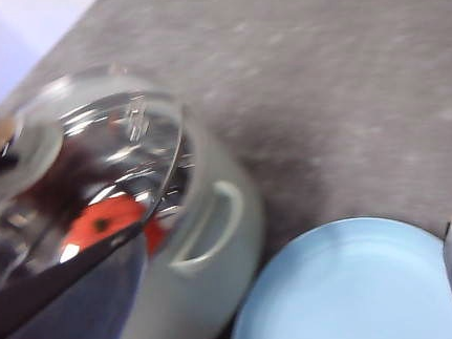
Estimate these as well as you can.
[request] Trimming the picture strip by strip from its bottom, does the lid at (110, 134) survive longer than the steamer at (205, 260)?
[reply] yes
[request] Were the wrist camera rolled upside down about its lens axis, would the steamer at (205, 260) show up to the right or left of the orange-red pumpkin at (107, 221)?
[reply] left
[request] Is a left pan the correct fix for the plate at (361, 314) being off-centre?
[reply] no
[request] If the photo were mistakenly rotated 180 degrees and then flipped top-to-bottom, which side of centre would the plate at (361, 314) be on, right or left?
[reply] left
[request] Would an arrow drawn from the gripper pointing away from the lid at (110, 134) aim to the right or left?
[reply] right
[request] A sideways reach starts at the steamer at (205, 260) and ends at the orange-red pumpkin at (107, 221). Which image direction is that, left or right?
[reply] left
